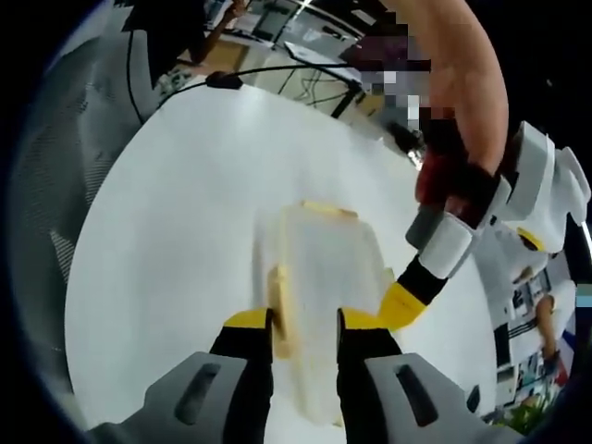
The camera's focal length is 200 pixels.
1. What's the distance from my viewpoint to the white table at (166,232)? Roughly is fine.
Roughly 16 cm.
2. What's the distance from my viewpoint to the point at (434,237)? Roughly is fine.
Roughly 8 cm.
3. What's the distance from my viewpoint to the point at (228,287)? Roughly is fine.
Roughly 17 cm.
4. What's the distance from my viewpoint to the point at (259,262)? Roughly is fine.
Roughly 20 cm.
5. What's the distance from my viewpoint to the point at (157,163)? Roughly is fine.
Roughly 19 cm.
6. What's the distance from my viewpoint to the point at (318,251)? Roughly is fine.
Roughly 24 cm.
